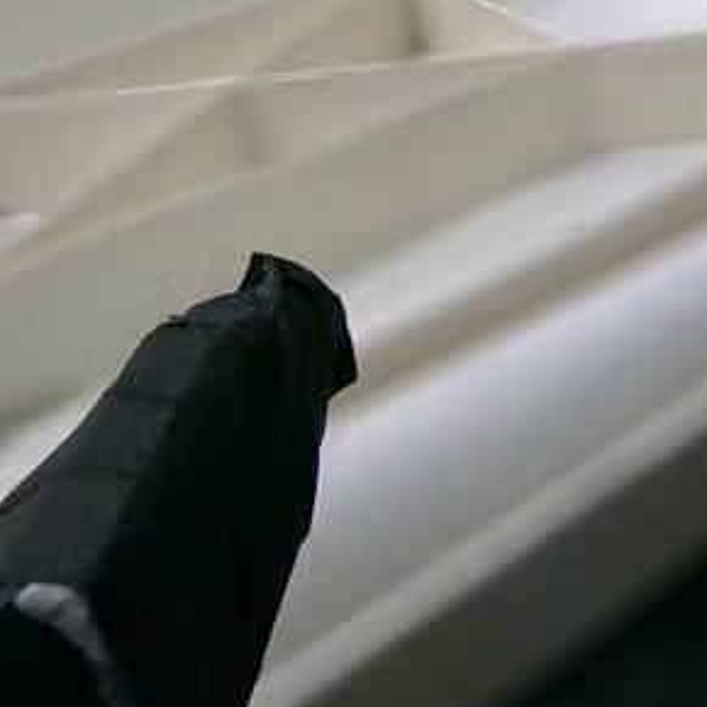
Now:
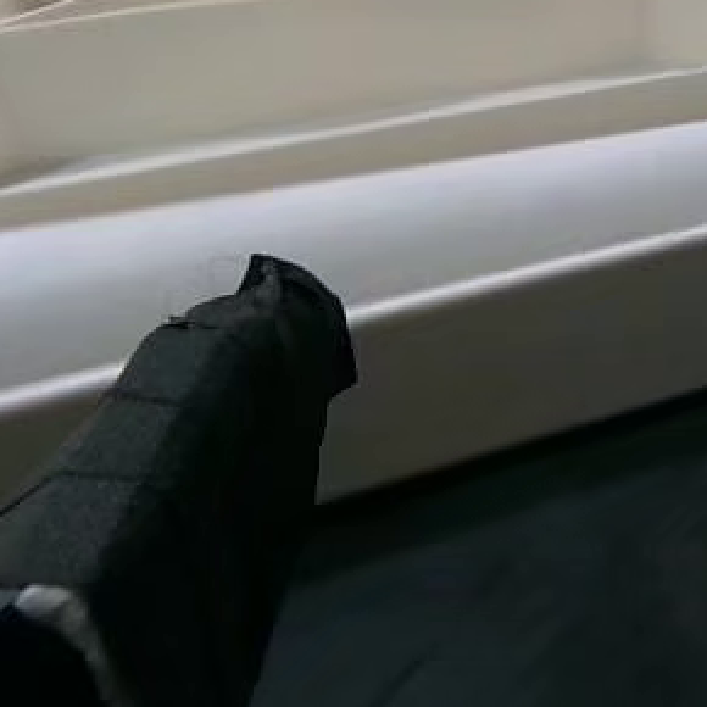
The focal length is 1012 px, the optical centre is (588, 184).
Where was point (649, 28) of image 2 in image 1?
[594, 120]
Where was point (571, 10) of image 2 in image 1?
[518, 121]
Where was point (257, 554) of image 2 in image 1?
on the gripper
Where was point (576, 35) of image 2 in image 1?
[528, 143]
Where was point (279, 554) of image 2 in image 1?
on the gripper
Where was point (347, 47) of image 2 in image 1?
[315, 212]
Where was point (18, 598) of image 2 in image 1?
on the gripper
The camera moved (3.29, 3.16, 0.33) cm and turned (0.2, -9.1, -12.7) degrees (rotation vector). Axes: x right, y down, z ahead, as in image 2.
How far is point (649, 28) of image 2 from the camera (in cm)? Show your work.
In image 1: (594, 120)
Lens distortion: small
With the camera's turn undone = (594, 120) rotated by (-0.2, 9.1, 12.7) degrees = (769, 143)
Shift in x = 769 - 649 = 120 px
Pixels from centre = 769 - 588 = 181 px
Depth = (focal length * move right - pixels from centre * move ahead) / shift = (1012 * 3.29 - 181 * 0.33) / 120 = (3329.48 - 59.73) / 120 = 3269.75 / 120 = 27.2 cm
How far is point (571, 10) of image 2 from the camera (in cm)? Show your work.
In image 1: (518, 121)
Lens distortion: small
With the camera's turn undone = (518, 121) rotated by (-0.2, 9.1, 12.7) degrees = (693, 128)
Shift in x = 693 - 571 = 122 px
Pixels from centre = 693 - 588 = 105 px
Depth = (focal length * move right - pixels from centre * move ahead) / shift = (1012 * 3.29 - 105 * 0.33) / 122 = (3329.48 - 34.65) / 122 = 3294.83 / 122 = 27.0 cm
